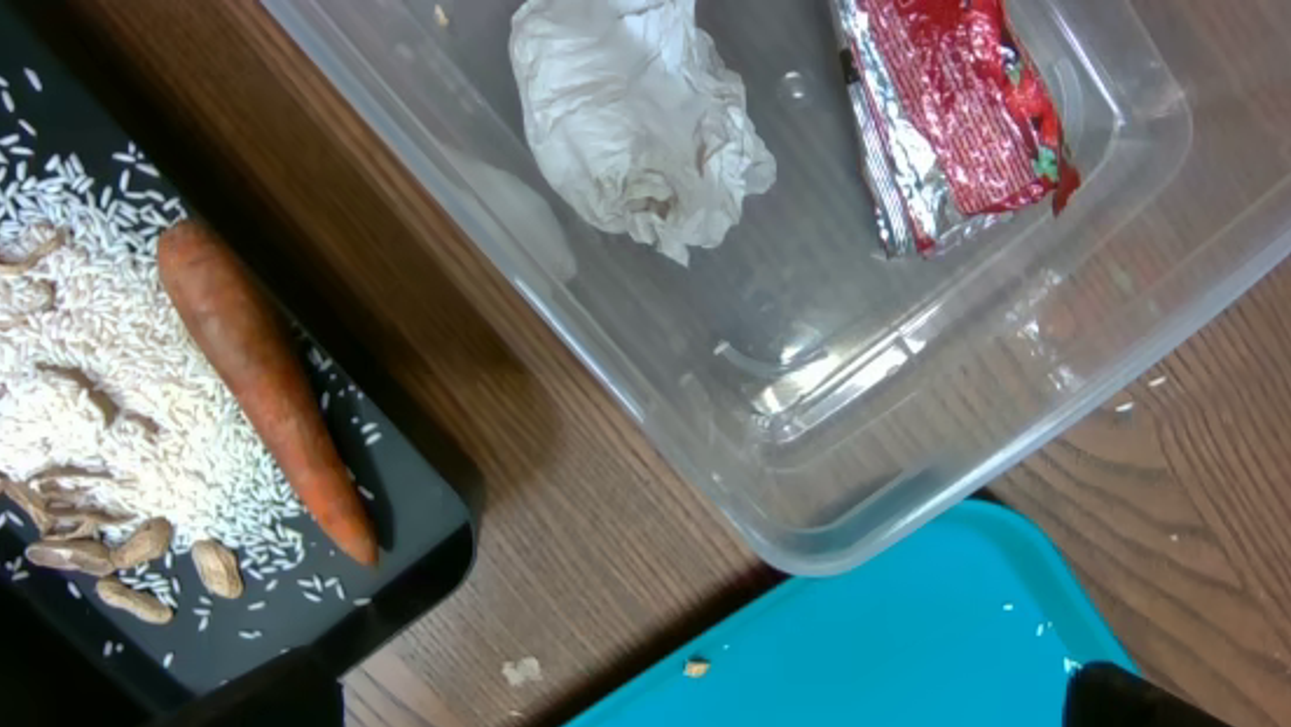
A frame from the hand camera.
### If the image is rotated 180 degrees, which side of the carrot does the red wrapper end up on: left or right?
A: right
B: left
B

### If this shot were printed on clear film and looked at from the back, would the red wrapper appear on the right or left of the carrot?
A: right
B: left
B

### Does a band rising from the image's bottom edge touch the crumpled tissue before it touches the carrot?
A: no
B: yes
A

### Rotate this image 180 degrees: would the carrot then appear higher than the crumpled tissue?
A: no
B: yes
B

